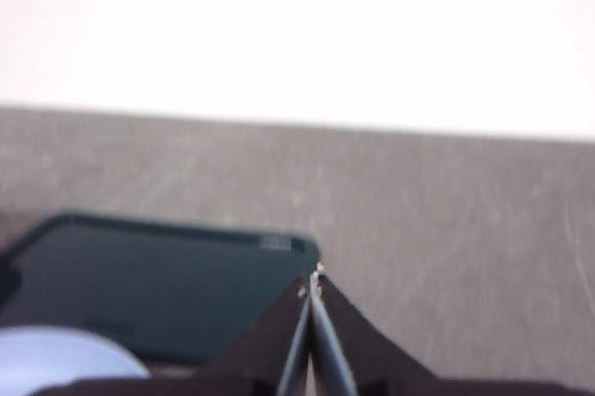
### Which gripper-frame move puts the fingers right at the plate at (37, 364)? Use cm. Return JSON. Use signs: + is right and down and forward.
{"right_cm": -15.6, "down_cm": 11.7, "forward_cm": 11.5}

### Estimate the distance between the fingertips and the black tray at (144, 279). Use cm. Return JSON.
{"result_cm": 29.3}

